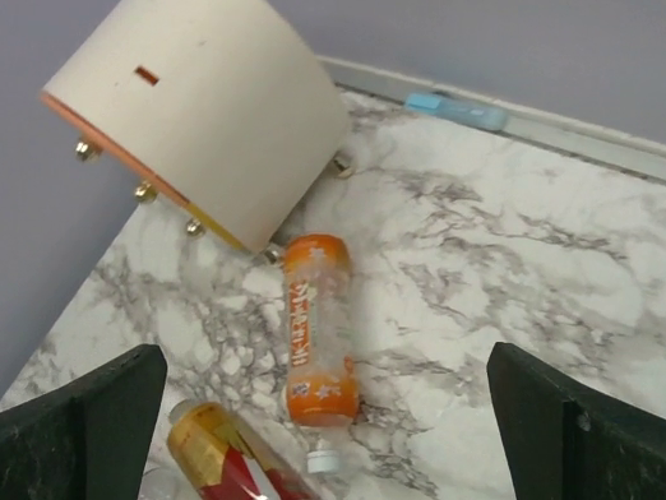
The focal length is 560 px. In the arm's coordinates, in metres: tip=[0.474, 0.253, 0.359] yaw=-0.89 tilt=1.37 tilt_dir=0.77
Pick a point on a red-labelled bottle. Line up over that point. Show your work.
Red-labelled bottle: pixel (231, 478)
Spot straight below the gripper: (518, 491)
Error right in the picture ≈ -0.221 m
Error up in the picture ≈ 0.016 m
Picture right, in the arm's axes = (cos(yaw), sin(yaw)) = (cos(-0.89), sin(-0.89)) = (0.629, -0.777)
Picture up, in the arm's axes = (-sin(yaw), cos(yaw)) = (0.777, 0.629)
Move = error right × picture right + error up × picture up = -0.221 × (0.629, -0.777) + 0.016 × (0.777, 0.629) = (-0.127, 0.182) m
Target = tip + move = (0.474, 0.253) + (-0.127, 0.182) = (0.347, 0.435) m
Distance to move = √((-0.127)² + 0.182²) = 0.222 m
Lined up before moving (within 0.02 m)? 0.222 ≥ 0.02, so no
